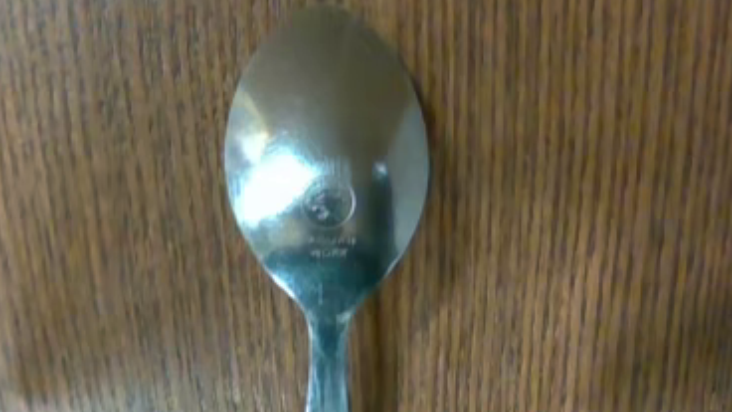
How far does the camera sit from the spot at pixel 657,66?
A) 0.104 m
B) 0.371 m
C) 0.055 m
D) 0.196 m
A)
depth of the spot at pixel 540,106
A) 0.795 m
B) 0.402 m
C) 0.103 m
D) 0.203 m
C)
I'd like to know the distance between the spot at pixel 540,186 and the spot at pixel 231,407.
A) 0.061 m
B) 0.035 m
A)
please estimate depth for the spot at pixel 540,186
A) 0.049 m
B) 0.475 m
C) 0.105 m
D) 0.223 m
C)
